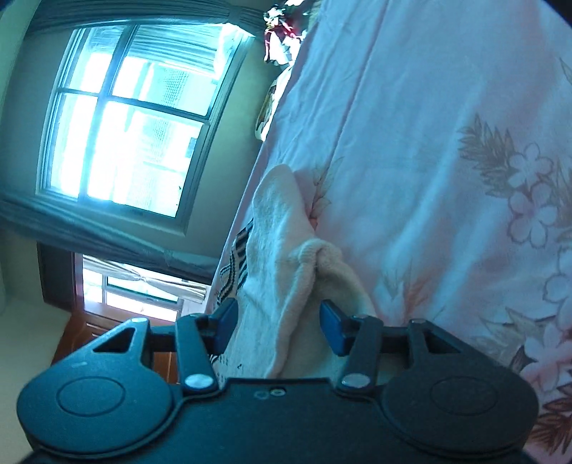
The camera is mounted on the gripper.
1. Work out how far the spot at 83,79 is from the camera's viewpoint. Write numbers in words.
One hundred thirty-eight centimetres
2. Work out how far the spot at 81,187 is from the spot at 371,60. Write numbers in words.
Two hundred thirty-two centimetres
3. For this image, determine the depth of the spot at 227,41. Write numbers in words.
One hundred sixty-two centimetres
4. depth of the spot at 371,60
Write numbers in words.
Nineteen centimetres
5. The spot at 400,196 and the spot at 215,257: which one is nearer to the camera?
The spot at 400,196
